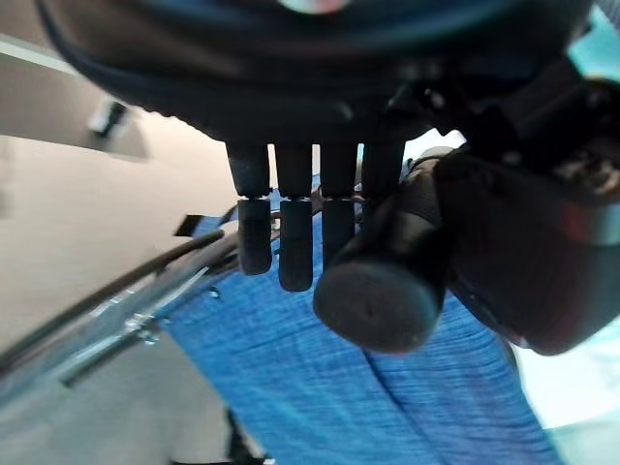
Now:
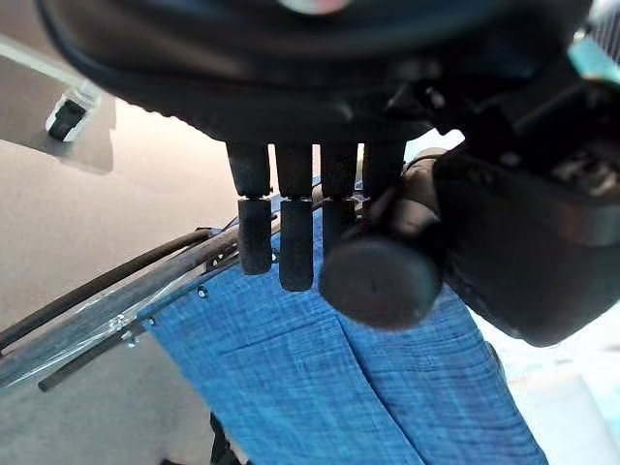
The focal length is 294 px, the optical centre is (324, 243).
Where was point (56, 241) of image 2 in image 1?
[134, 227]
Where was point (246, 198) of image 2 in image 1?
on the gripper
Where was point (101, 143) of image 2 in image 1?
[136, 135]
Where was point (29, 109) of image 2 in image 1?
[72, 111]
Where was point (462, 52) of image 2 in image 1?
on the gripper
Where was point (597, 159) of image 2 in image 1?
on the gripper
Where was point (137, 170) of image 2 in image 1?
[170, 156]
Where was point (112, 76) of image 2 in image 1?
on the gripper
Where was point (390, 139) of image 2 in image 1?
on the gripper
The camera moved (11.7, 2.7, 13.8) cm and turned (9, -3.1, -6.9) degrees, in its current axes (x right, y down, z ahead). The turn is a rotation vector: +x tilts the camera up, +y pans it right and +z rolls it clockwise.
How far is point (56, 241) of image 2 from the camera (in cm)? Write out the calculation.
In image 1: (134, 227)
Lens distortion: small
Without the rotation = (134, 227) rotated by (-9, 3.1, 6.9) degrees = (157, 252)
Shift in x = 157 − 56 = 101 px
Pixels from centre = 157 − 324 = -167 px
Depth = (focal length × move right − pixels from centre × move ahead) ÷ shift = (294 × 11.7 − (-167) × 13.8) ÷ 101 = (3439.8 − (-2304.6)) ÷ 101 = 5744.4 ÷ 101 = 56.9 cm
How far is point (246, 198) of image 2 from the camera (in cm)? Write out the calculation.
In image 1: it moves with the camera, so can't triangulate
Depth ≈ 12.7 cm
